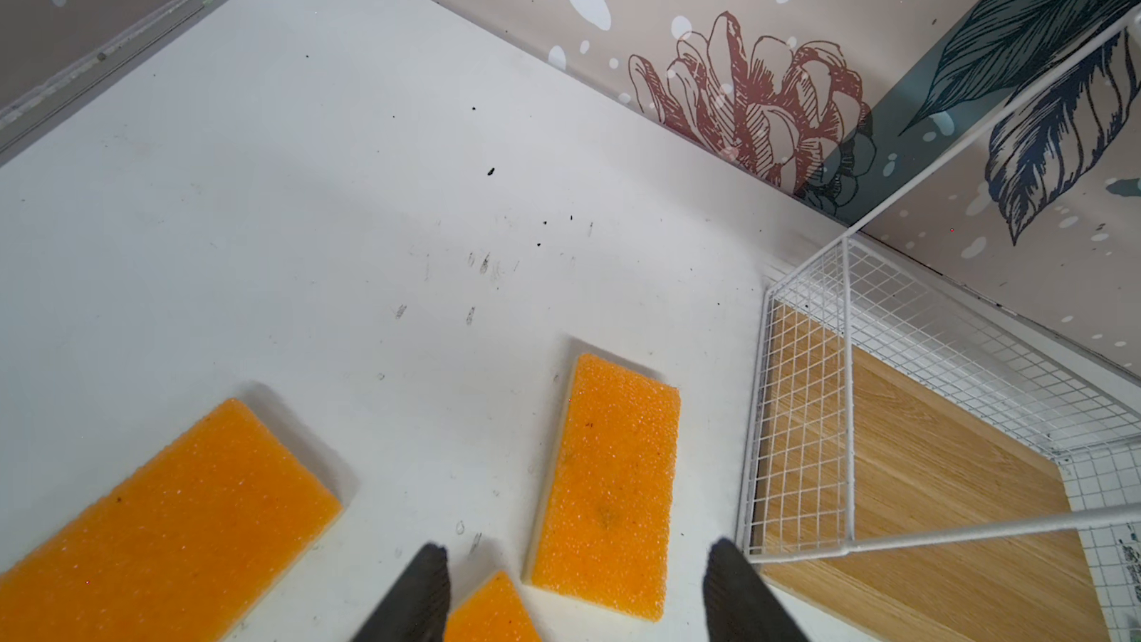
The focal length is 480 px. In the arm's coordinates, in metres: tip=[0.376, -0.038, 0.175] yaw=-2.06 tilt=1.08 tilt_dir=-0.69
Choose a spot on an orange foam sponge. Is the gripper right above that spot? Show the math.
Orange foam sponge: pixel (81, 637)
Where the gripper would land: (441, 599)
Gap right in the picture ≈ -0.123 m
Gap up in the picture ≈ -0.012 m
Picture right, in the arm's axes = (cos(yaw), sin(yaw)) = (cos(-2.06), sin(-2.06)) = (-0.470, -0.883)
Picture up, in the arm's axes = (-sin(yaw), cos(yaw)) = (0.883, -0.470)
Move = gap right · picture right + gap up · picture up = -0.123 · (-0.470, -0.883) + (-0.012) · (0.883, -0.470) = (0.047, 0.114) m
Target = tip + move = (0.376, -0.038) + (0.047, 0.114) = (0.423, 0.076) m
Distance to move = √(0.047² + 0.114²) = 0.123 m
Lined up (within 0.02 m)? 0.123 ≥ 0.02, so no
